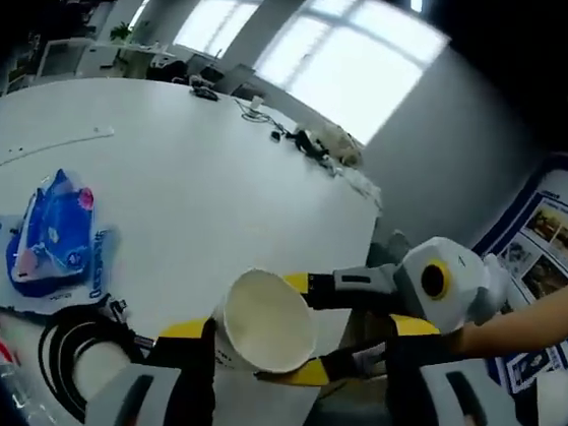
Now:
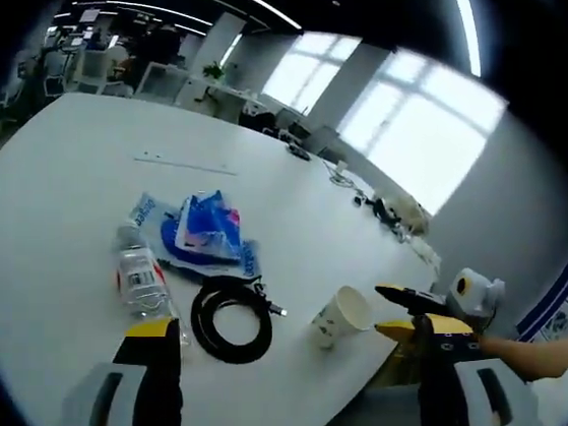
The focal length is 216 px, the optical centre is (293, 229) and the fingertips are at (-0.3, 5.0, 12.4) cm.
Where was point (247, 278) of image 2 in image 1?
[94, 300]
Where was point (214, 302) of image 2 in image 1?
[67, 352]
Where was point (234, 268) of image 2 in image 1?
[78, 289]
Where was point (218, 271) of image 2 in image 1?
[60, 302]
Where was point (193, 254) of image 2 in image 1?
[33, 284]
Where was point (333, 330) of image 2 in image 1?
[232, 365]
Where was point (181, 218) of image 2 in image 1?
[22, 230]
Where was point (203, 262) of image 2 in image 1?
[47, 291]
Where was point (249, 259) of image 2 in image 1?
[98, 266]
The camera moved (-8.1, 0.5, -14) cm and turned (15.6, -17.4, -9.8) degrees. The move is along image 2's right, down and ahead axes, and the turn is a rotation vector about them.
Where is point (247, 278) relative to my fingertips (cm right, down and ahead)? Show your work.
Same point in image 1: (94, 300)
Lens distortion: too large to triangulate
Depth ≈ 28.7 cm
Right of the camera ≈ -6.3 cm
Down from the camera ≈ 6.7 cm
From the fingertips = (right, down, depth) - fingertips = (-6.3, 6.7, 28.7) - (-0.3, 5.0, 12.4) = (-6.0, 1.7, 16.3) cm
If I closed now, would that point be between the fingertips? no
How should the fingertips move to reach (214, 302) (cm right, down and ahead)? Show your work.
Same point in image 1: (67, 352)
Lens distortion: too large to triangulate
Depth ≈ 24.8 cm
Right of the camera ≈ -9.9 cm
Down from the camera ≈ 9.2 cm
From the fingertips = (right, down, depth) - fingertips = (-9.9, 9.2, 24.8) - (-0.3, 5.0, 12.4) = (-9.6, 4.2, 12.4) cm
If I closed now, would that point be between the fingertips? no
